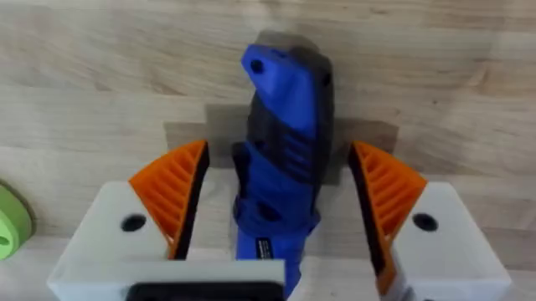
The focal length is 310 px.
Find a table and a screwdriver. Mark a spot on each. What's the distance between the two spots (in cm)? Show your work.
Table: pixel (100, 50), depth: about 18.4 cm
Screwdriver: pixel (283, 159), depth: about 16.6 cm
Gap in the image plane: about 12.7 cm
Depth gap = 18.4 - 16.6 = 1.8 cm
Distance = sqrt(gap in the image plane^2 + depth gap^2) = sqrt(12.7^2 + 1.8^2) = 12.8 cm
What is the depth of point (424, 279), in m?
0.11
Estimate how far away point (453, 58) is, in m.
0.17
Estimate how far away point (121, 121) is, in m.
0.20
